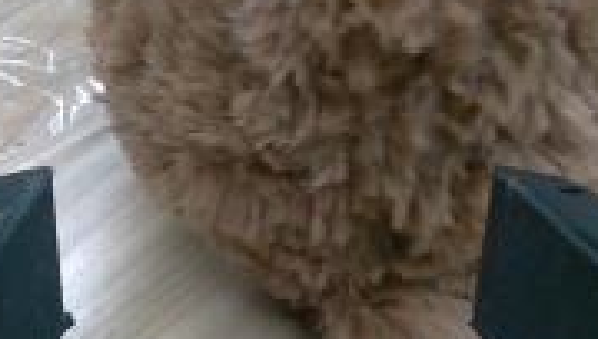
Find the distance between the spot at (230, 304) and the camera. Use cm. No need to be exact. Number only.
Answer: 18
From where this photo was taken, how far away is the spot at (466, 177), in cm? No need to be exact. Number only.
Answer: 15
Depth of the spot at (187, 270) from the viewer, in cm? No need to be exact. Number only.
Answer: 19
